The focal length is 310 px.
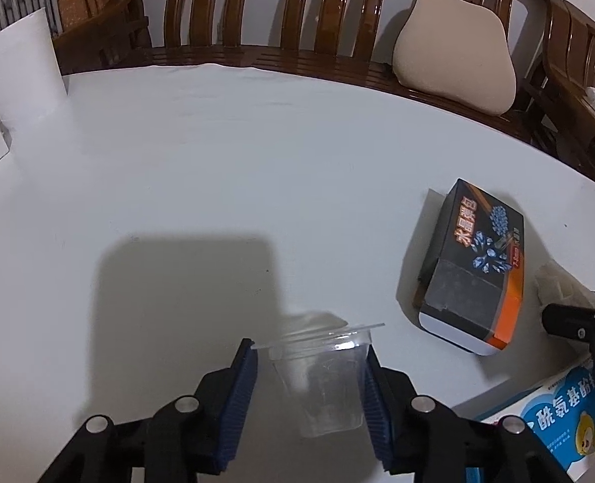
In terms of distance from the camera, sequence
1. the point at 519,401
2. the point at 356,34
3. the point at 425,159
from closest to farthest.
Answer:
the point at 519,401 < the point at 425,159 < the point at 356,34

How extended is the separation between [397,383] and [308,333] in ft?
0.176

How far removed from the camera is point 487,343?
0.117 meters

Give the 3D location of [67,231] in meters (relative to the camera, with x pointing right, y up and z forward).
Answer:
(-0.145, 0.010, 0.155)

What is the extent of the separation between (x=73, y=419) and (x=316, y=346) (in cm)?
12.0

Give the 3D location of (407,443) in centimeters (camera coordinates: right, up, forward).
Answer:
(2.8, -5.0, 6.2)

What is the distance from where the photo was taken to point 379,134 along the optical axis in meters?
0.232

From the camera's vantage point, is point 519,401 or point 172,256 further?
point 172,256

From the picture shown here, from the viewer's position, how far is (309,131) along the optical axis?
225 millimetres

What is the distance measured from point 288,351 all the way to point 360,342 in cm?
3.1

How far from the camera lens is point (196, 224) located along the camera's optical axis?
164mm

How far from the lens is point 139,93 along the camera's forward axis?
0.259 m

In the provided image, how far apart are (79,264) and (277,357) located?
123mm

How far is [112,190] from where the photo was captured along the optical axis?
176 millimetres

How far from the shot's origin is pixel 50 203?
0.168 metres

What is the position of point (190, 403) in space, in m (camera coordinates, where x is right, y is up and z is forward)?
(-0.030, -0.044, 0.072)

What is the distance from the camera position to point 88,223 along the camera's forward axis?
160 mm

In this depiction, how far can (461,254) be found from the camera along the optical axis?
0.134 meters

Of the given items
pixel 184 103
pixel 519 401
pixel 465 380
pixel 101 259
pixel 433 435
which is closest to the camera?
pixel 433 435

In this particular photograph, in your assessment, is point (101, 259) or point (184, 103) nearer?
point (101, 259)

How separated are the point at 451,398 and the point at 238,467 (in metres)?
0.098

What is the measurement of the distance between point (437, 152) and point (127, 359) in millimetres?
253
